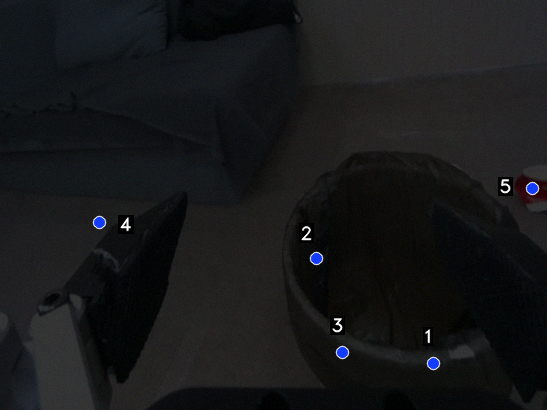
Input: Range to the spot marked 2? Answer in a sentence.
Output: The camera is 15.3 inches from the spot marked 2.
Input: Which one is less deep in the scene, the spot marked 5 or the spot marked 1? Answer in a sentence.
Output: The spot marked 1 is nearer.
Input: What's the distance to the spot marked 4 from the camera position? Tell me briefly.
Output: Looks like 37.9 inches.
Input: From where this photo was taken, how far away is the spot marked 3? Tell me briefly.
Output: Maybe 10.1 inches.
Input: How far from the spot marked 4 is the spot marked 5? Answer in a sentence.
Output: My estimate is 47.9 inches.
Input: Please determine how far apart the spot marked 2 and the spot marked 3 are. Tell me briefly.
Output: Somewhere around 5.5 inches.
